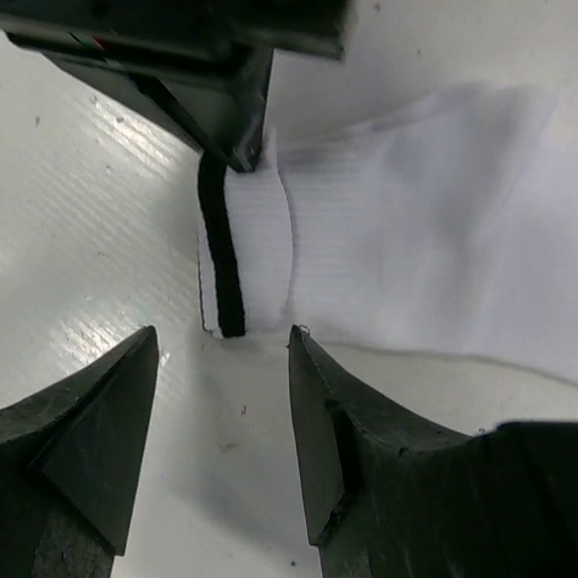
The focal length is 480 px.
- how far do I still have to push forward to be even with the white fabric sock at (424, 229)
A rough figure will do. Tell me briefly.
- 2 inches in the pointing direction.
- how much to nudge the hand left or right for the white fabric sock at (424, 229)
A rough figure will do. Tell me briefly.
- Should be 3 inches right.
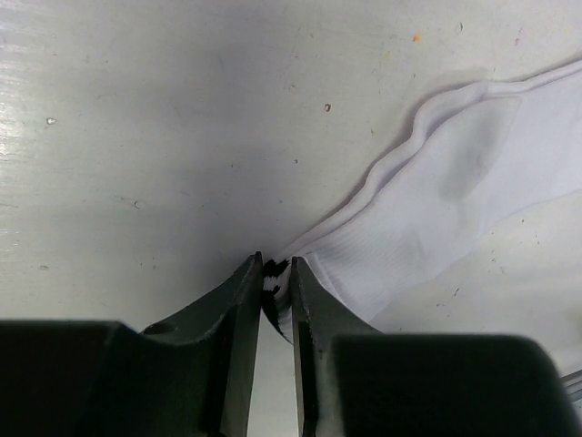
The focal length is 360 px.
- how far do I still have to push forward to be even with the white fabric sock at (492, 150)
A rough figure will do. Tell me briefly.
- 2 inches in the pointing direction.
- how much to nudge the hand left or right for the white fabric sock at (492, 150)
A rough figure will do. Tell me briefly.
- Should be 4 inches right.
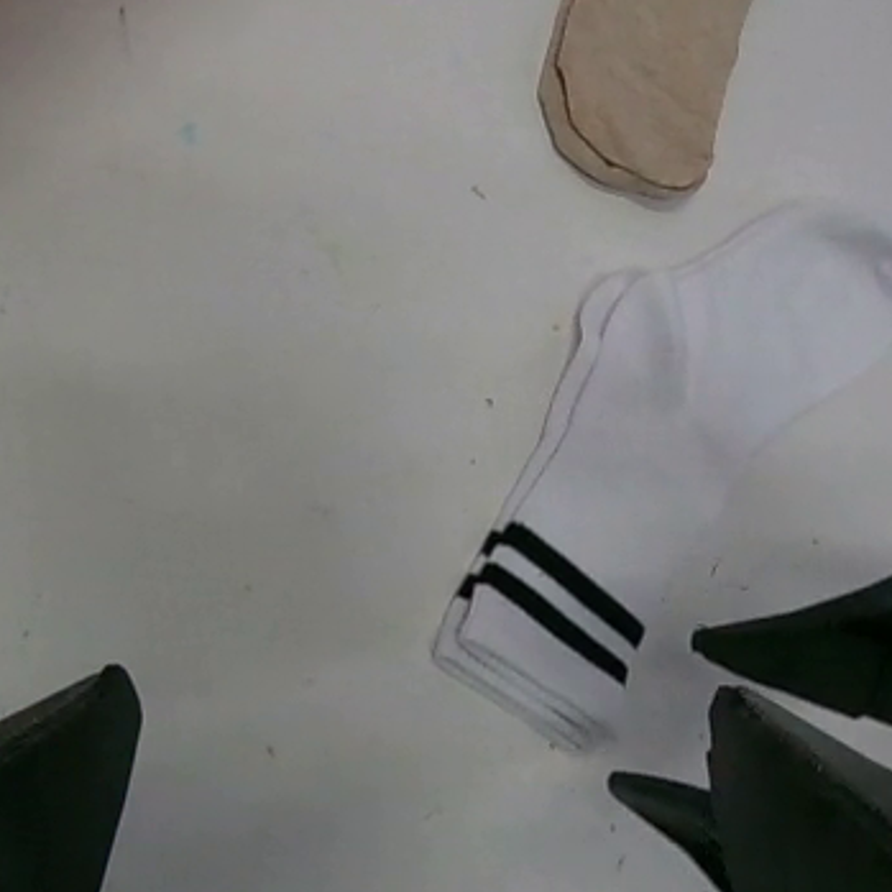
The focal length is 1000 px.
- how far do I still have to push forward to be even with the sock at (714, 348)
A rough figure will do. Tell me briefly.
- 10 inches in the pointing direction.
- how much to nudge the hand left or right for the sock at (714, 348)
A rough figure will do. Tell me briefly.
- Should be 4 inches right.
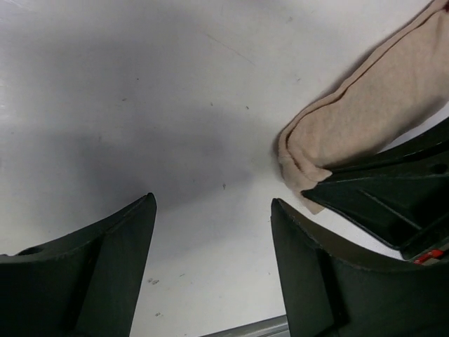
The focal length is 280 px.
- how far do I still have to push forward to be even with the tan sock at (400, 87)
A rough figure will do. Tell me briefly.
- 4 inches in the pointing direction.
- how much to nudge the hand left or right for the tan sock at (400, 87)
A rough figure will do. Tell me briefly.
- Should be 5 inches right.
